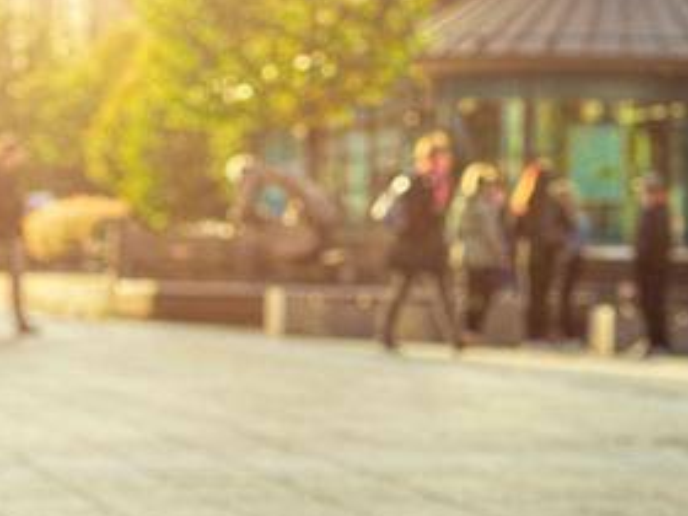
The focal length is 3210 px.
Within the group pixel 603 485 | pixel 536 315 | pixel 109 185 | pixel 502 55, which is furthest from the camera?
pixel 109 185

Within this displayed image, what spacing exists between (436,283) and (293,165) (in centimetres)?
3715

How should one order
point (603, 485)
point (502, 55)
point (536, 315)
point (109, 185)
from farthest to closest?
point (109, 185) > point (502, 55) > point (536, 315) > point (603, 485)

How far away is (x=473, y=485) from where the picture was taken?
13.6m

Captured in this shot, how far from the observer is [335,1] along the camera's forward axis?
4277 centimetres

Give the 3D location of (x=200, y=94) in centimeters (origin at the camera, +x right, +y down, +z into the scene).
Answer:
(-188, -213, 4198)

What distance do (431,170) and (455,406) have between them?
8.52m

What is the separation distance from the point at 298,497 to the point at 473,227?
15.3 meters

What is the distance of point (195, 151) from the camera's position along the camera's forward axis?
54224 mm

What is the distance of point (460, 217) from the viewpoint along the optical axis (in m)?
28.2

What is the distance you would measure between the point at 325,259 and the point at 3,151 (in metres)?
8.88

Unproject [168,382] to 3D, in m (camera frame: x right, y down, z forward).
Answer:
(-1.15, 0.81, 21.14)

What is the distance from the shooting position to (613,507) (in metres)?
12.8

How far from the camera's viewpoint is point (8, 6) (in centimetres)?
7109

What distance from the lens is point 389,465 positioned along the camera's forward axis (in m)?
14.5

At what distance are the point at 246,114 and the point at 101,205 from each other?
56.3 feet

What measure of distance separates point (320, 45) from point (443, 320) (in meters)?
15.8

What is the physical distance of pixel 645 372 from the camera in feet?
79.5

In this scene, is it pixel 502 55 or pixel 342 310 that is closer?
pixel 342 310

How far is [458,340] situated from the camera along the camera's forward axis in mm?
26475

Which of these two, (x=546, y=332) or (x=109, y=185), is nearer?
(x=546, y=332)

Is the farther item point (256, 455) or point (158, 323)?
point (158, 323)

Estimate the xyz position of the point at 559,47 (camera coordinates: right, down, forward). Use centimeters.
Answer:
(336, -328, 5002)
